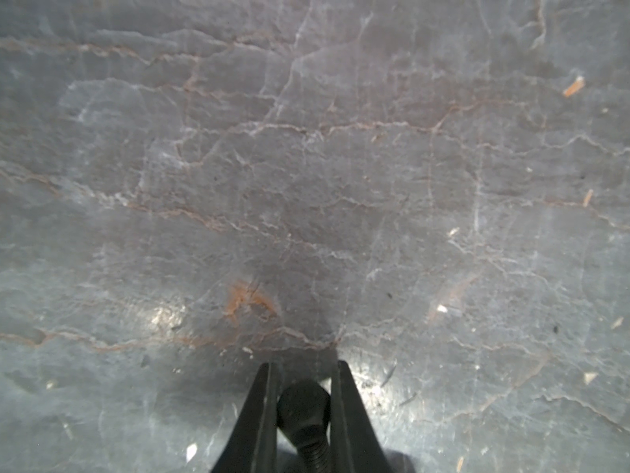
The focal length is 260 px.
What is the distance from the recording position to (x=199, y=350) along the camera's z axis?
93 mm

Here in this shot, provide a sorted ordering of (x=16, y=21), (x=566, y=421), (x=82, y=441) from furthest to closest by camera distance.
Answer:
1. (x=566, y=421)
2. (x=82, y=441)
3. (x=16, y=21)

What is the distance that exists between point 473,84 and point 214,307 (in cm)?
11.7

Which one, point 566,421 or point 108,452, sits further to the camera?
point 566,421

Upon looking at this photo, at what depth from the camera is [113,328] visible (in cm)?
8.8

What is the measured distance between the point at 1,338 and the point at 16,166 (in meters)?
0.053

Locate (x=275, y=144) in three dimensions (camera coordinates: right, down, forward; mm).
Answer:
(-13, -29, 87)

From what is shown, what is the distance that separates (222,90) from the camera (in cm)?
8.2

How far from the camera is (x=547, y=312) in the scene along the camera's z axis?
113 millimetres

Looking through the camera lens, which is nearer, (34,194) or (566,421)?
(34,194)

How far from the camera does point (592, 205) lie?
0.357 ft

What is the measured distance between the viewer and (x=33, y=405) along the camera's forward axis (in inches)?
3.44

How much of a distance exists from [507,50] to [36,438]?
0.684 ft

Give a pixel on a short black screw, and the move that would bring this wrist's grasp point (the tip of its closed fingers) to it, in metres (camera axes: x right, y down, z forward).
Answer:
(304, 405), offset (0.002, 0.004, -0.006)

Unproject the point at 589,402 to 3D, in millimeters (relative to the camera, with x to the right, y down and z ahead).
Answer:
(119, 68, 123)

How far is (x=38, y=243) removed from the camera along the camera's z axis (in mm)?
80

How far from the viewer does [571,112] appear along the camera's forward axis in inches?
4.00

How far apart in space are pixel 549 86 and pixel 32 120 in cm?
17.4
